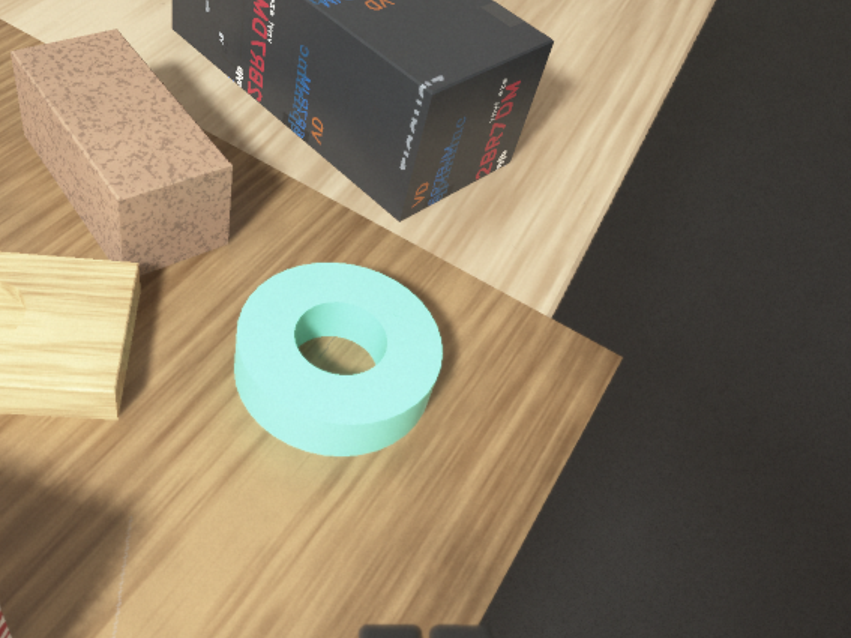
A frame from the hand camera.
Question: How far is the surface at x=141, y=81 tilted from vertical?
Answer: 90°.

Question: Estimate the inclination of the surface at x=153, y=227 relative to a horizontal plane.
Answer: 90°.

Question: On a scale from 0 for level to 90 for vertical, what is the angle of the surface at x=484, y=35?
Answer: 0°.

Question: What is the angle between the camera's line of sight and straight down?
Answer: 43°.

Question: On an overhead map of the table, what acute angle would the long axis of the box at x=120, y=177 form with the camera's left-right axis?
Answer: 52°.

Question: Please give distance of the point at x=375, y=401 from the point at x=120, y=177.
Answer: 11.6 centimeters.

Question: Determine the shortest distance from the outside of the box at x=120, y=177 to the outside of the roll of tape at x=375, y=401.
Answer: 3.6 centimeters.

